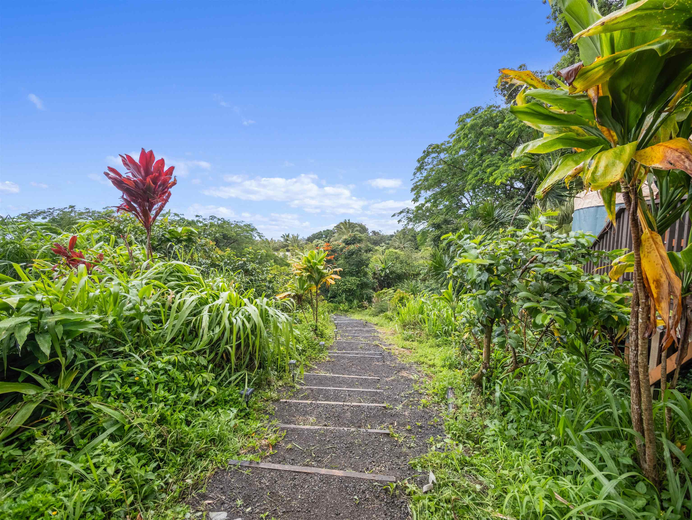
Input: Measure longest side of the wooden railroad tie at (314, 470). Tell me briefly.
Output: Physically, the wooden railroad tie at (314, 470) is about 139cm in length.
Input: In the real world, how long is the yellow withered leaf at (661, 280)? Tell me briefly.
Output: A ruler laid along the yellow withered leaf at (661, 280) would read about 65cm.
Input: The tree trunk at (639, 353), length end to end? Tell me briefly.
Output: The estimated length of the tree trunk at (639, 353) is 189cm.
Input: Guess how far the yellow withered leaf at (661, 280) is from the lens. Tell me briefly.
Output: The range from the camera to the yellow withered leaf at (661, 280) is 182cm.
